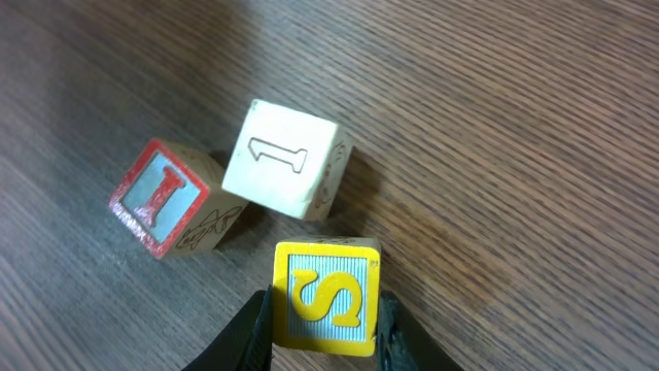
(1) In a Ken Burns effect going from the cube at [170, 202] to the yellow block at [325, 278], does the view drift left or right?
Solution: right
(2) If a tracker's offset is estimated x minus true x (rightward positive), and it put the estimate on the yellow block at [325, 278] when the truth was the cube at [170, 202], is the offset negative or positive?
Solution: positive
